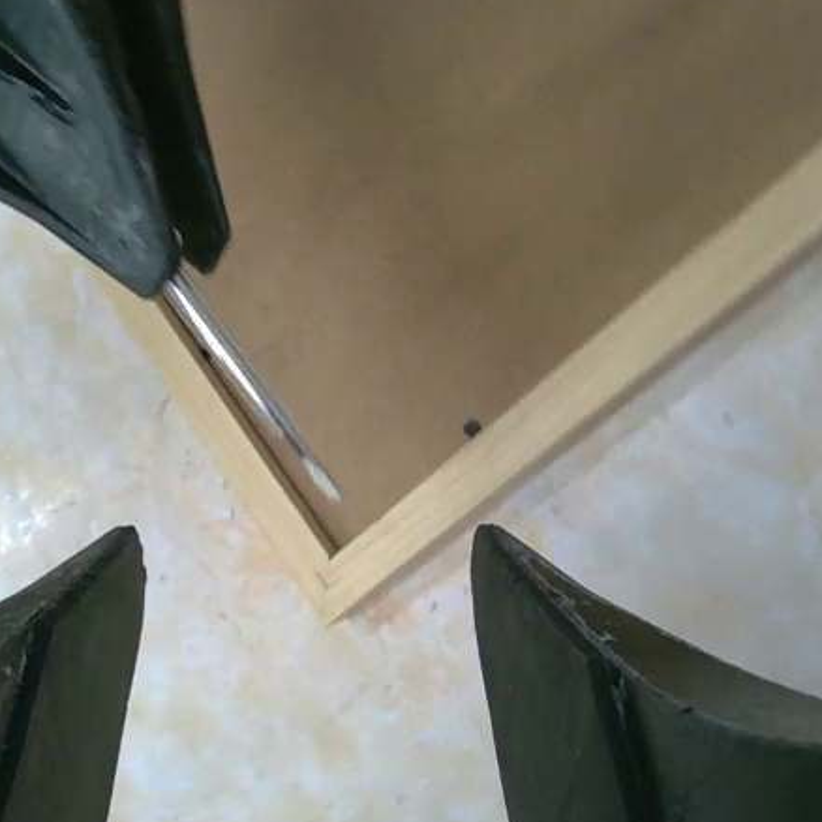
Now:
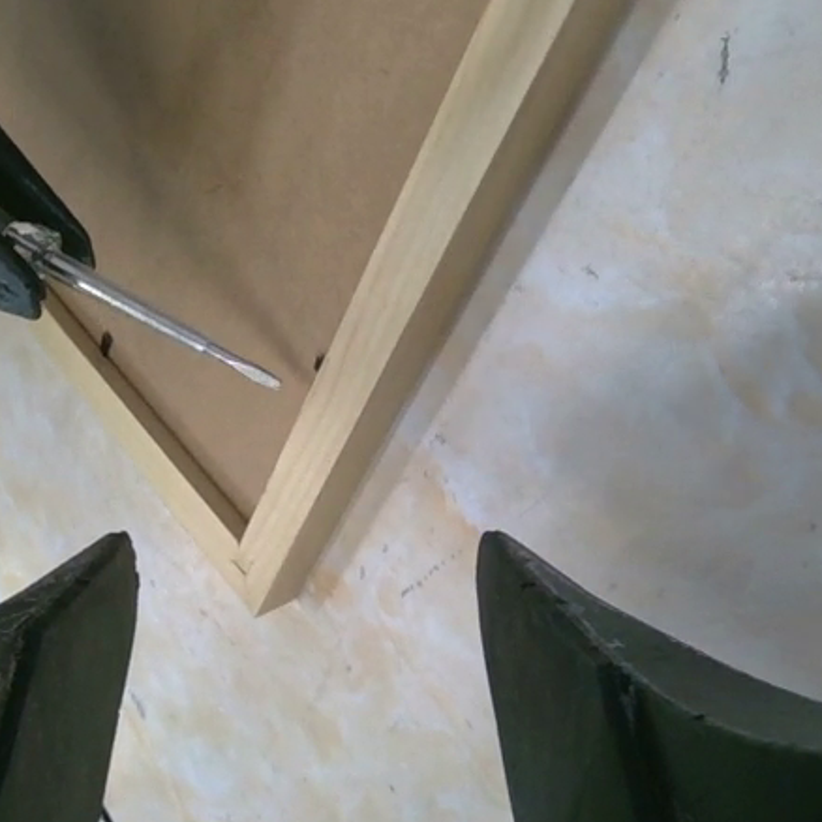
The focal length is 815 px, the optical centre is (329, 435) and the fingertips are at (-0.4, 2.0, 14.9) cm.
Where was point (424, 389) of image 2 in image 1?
[552, 469]
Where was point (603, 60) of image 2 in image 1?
[779, 285]
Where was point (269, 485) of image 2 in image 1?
[387, 514]
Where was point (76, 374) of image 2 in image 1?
[166, 365]
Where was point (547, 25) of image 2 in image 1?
[772, 254]
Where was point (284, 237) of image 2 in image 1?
[465, 320]
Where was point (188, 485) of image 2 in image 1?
[284, 496]
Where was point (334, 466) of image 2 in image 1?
[465, 513]
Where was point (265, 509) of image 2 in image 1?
[374, 534]
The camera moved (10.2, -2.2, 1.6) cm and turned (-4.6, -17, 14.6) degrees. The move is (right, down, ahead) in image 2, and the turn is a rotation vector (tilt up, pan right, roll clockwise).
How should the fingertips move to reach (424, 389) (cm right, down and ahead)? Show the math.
In image 1: (552, 469)
Lens distortion: small
With the camera's turn undone = (552, 469) rotated by (4.6, 17, -14.6) degrees = (835, 304)
Shift in x = 835 - 424 = 411 px
Pixels from centre = 835 - 329 = 506 px
Depth = (focal length * move right - pixels from centre * move ahead) / shift = (815 * 10.2 - 506 * 1.6) / 411 = (8313 - 809.6) / 411 = 7503.4 / 411 = 18.3 cm
Right of the camera = (x - centre x) * depth / focal length = (424 - 329) * 18.3 / 815 = 2.1 cm
Down from the camera = (y - centre y) * depth / focal length = (389 - 435) * 18.3 / 815 = -1.0 cm
Offset = (right, down, depth) - fingertips = (2.1, -1.0, 18.3) - (-0.4, 2.0, 14.9) = (2.5, -3.0, 3.4) cm
Between the fingers? no
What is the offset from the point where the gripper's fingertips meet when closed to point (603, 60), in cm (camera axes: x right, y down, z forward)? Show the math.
In image 1: (779, 285)
Lens distortion: small
With the camera's turn undone = (779, 285) rotated by (4.6, 17, -14.6) degrees = (1103, -7)
Shift in x = 1103 - 603 = 500 px
Pixels from centre = 1103 - 329 = 774 px
Depth = (focal length * move right - pixels from centre * move ahead) / shift = (815 * 10.2 - 774 * 1.6) / 500 = (8313 - 1238.4) / 500 = 7074.6 / 500 = 14.1 cm
Right of the camera = (x - centre x) * depth / focal length = (603 - 329) * 14.1 / 815 = 4.7 cm
Down from the camera = (y - centre y) * depth / focal length = (60 - 435) * 14.1 / 815 = -6.5 cm
Offset = (right, down, depth) - fingertips = (4.7, -6.5, 14.1) - (-0.4, 2.0, 14.9) = (5.1, -8.5, -0.8) cm
Between the fingers? no
